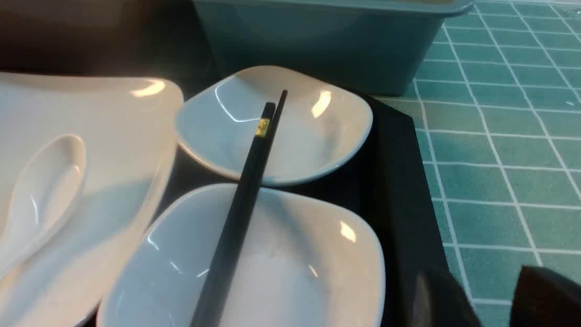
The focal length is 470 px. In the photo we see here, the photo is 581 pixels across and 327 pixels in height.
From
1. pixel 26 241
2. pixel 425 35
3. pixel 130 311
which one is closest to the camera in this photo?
pixel 130 311

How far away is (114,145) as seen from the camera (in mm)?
321

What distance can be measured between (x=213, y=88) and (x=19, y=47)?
0.591ft

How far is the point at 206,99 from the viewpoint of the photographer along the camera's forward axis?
339 mm

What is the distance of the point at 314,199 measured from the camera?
25.4 centimetres

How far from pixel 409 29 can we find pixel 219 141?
0.160 meters

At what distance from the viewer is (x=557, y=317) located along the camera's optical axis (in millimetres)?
89

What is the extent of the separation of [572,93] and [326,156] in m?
0.261

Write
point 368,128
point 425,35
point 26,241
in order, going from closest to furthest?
1. point 26,241
2. point 368,128
3. point 425,35

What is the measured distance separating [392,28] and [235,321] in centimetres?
23.2

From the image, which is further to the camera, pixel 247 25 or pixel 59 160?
pixel 247 25

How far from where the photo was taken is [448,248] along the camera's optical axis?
0.910 feet

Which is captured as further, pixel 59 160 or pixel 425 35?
pixel 425 35

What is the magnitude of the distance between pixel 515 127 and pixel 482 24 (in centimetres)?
19.5

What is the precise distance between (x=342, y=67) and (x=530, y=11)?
1.017 ft

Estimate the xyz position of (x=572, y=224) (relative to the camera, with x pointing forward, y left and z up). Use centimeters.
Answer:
(29.3, -17.8, -3.8)

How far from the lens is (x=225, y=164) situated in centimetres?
28.9

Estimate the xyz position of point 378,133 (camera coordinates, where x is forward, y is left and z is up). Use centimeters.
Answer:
(30.9, -5.7, 2.0)

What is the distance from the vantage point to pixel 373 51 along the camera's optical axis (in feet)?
1.204

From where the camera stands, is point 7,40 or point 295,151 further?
point 7,40

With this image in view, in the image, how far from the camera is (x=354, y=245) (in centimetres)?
23.9

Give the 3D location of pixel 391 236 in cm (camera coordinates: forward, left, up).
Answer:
(23.6, -5.1, -3.7)

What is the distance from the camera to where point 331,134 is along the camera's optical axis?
324 millimetres
